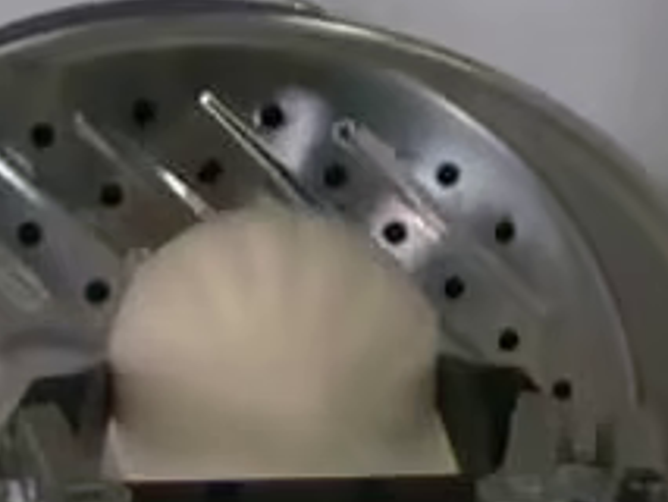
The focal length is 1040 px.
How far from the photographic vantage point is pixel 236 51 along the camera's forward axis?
271 millimetres

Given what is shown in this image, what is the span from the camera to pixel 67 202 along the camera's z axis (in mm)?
273

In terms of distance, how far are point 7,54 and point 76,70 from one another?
6.4cm

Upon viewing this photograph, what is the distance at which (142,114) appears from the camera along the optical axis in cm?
27.3

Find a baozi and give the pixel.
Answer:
(274,343)

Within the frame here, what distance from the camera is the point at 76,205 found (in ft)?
0.899

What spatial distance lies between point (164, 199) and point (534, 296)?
0.112 metres

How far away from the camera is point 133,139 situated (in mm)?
274

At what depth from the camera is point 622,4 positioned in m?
0.452

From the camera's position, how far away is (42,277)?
0.908 ft

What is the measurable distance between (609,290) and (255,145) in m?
0.111

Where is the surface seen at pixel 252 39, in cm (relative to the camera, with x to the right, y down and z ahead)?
(-1.7, -4.4, 21.2)

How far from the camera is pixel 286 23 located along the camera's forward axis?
209 millimetres

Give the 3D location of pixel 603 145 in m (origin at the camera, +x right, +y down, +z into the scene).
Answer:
(0.057, -0.023, 0.224)
